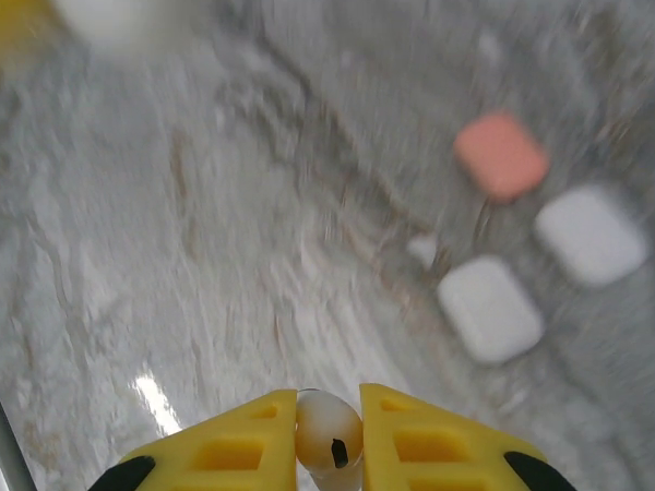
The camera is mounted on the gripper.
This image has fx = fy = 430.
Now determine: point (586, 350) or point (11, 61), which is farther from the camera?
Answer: point (11, 61)
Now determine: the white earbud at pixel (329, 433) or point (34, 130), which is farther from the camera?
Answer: point (34, 130)
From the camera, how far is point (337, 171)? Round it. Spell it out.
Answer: thirty-two centimetres
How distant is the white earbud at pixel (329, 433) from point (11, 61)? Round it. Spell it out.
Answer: fifty-two centimetres
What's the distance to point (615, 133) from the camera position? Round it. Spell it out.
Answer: twenty-nine centimetres
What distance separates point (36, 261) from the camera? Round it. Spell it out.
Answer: thirty-three centimetres
